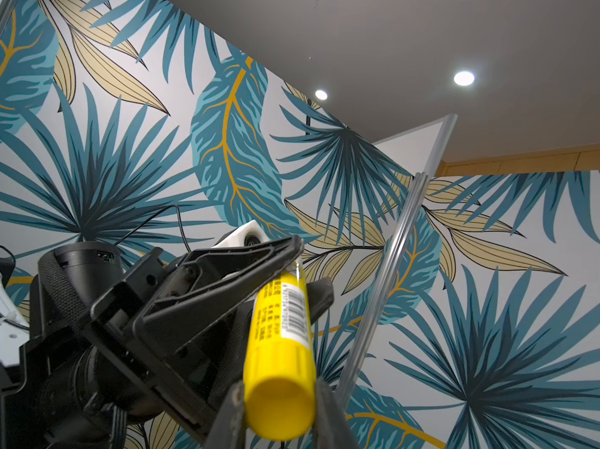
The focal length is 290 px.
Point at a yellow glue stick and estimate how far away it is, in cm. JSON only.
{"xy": [280, 364], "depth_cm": 8.6}
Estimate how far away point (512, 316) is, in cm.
56.9
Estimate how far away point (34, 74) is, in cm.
52.9
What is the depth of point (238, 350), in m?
0.159
